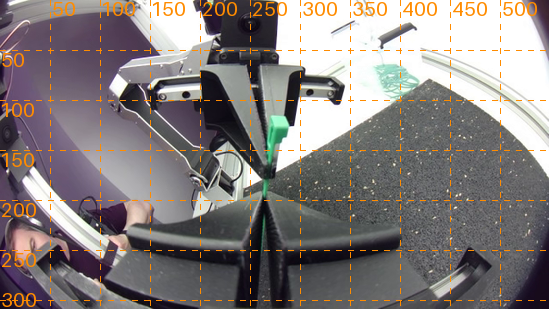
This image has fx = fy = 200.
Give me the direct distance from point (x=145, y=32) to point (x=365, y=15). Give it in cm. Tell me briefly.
It comes to 86.0 cm.
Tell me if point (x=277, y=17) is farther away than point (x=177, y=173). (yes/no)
No
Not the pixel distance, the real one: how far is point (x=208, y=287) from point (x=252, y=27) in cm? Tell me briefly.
It's about 16.3 cm.
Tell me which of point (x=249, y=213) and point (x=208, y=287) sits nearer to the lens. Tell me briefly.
Going with point (x=208, y=287).
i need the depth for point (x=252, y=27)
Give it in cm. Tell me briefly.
13.7 cm.
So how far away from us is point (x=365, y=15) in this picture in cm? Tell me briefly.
Roughly 57.0 cm from the viewpoint.
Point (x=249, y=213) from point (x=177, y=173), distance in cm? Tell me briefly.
Somewhere around 180.9 cm.
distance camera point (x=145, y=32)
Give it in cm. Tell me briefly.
54.9 cm, roughly.
